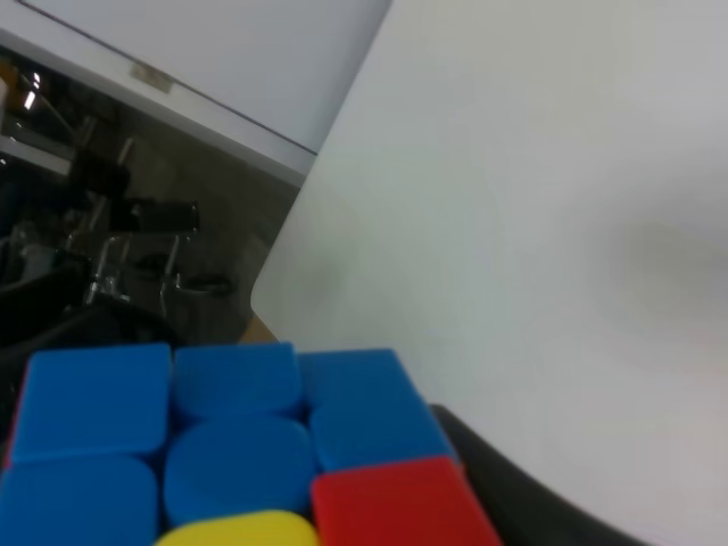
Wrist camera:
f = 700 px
What depth does the camera see point 696,353 at? (Unit: cm) Digits only.
26.8
If I'm looking through this camera, how far away is point 662,321? (Unit: cm) Digits only.
28.4
Work out how far point 692,120 is from the camera's viewpoint. (Unit: cm) Digits only.
30.0
